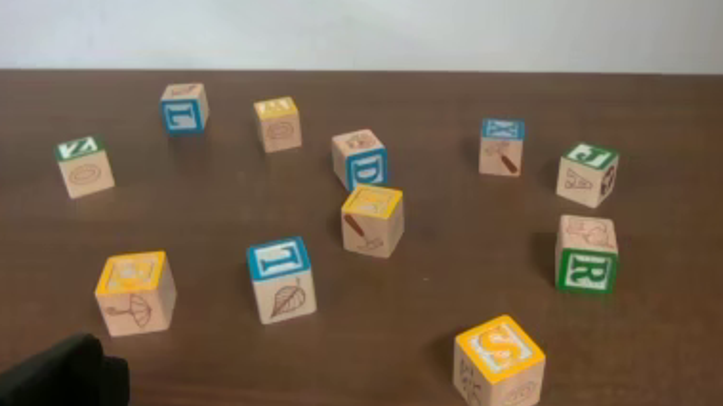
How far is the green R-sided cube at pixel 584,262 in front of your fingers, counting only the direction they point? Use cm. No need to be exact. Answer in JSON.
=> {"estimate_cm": 21}
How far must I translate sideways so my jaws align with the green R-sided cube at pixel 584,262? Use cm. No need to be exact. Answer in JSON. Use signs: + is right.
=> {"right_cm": 9}
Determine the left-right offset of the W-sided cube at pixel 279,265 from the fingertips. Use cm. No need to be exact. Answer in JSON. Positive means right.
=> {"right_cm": -7}
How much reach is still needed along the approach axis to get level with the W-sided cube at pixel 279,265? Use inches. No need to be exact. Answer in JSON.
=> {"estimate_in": 8}
